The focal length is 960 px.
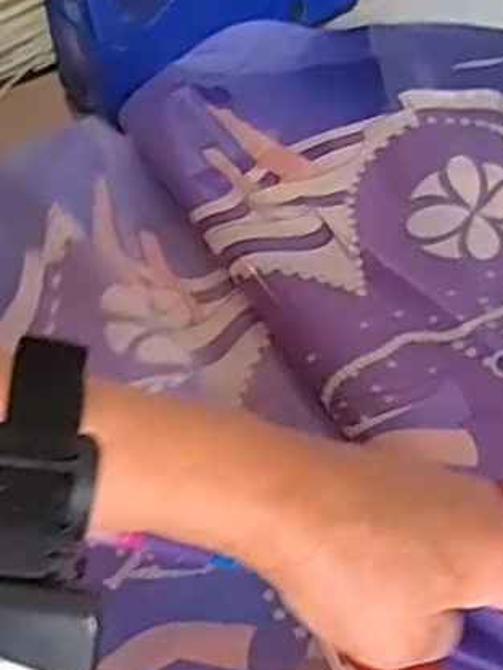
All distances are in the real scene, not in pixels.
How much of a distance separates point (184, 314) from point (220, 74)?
17.8 cm

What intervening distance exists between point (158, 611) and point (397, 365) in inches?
6.42

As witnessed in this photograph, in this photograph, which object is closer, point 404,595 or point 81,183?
point 404,595

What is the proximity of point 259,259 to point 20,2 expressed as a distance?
0.32 m

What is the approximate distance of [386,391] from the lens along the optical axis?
45.6cm

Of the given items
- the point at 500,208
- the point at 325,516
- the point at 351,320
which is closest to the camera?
the point at 325,516

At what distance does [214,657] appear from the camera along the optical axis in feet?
1.33

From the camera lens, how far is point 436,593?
287 millimetres

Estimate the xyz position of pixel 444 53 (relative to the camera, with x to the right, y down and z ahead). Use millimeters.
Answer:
(126, -184, 637)

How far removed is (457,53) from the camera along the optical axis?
636mm

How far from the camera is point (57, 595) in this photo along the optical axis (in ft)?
0.94

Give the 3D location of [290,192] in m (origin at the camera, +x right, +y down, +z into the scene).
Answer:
(0.022, -0.081, 0.550)

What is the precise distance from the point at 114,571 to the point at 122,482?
0.18m

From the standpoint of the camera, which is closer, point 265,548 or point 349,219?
point 265,548

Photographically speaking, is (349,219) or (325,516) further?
(349,219)

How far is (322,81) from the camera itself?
629 mm

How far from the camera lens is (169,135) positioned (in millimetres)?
564

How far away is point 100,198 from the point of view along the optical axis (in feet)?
1.73

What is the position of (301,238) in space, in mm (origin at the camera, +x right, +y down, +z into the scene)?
(27, -52, 524)

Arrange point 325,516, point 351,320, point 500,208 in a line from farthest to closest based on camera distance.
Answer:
point 500,208, point 351,320, point 325,516

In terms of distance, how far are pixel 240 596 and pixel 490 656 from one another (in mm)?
134

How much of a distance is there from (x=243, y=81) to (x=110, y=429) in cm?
39.1

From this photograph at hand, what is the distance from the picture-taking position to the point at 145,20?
0.57m
